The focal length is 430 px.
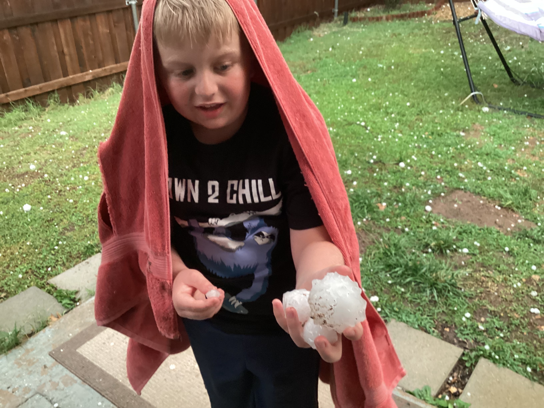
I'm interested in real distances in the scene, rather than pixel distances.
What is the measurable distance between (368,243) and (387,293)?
1.48 ft

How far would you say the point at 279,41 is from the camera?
8.30 m

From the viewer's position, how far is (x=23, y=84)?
5148 millimetres

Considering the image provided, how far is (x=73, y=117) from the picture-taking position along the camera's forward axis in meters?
4.98

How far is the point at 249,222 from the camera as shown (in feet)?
3.72

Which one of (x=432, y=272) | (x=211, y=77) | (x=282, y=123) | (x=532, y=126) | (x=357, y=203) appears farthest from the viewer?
(x=532, y=126)

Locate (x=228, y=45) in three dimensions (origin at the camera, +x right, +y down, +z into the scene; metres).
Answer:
(-0.10, -0.35, 0.96)

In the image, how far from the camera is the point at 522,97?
4789mm

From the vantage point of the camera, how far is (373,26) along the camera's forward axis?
867cm

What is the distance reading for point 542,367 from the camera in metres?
1.86

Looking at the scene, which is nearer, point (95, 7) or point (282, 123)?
point (282, 123)

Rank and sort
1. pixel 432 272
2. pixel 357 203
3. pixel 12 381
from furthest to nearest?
pixel 357 203, pixel 432 272, pixel 12 381

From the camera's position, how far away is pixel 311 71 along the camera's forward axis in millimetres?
6145

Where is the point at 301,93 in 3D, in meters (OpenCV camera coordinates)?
(0.08, -0.29, 1.12)

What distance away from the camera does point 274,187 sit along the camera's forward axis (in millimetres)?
1095

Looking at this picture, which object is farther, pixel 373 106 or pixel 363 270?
pixel 373 106

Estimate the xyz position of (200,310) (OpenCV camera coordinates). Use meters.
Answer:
(-0.16, 0.24, 0.99)

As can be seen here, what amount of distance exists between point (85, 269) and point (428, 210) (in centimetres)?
225

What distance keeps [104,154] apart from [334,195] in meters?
0.66

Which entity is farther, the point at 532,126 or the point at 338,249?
the point at 532,126

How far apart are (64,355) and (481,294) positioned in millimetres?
2081

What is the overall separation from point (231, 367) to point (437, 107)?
4131 mm

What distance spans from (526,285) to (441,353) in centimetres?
74
